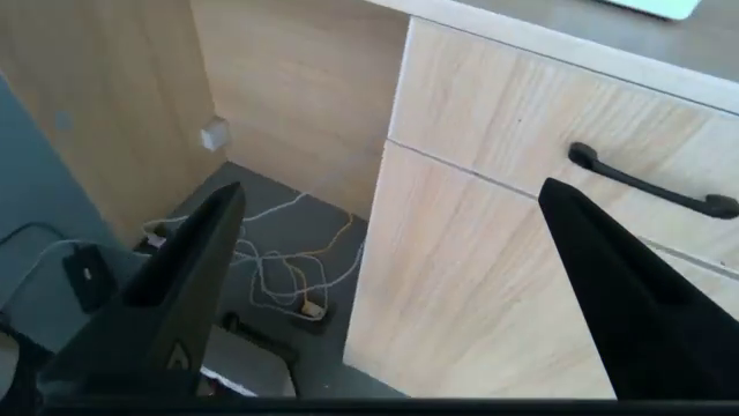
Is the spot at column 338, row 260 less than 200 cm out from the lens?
Yes.
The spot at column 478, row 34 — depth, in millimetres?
279 mm.
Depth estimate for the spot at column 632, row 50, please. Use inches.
10.2 in.
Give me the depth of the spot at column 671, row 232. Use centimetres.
35.7 cm.
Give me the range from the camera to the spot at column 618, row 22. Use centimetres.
27.8 cm.
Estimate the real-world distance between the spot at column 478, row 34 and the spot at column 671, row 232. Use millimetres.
269 mm.
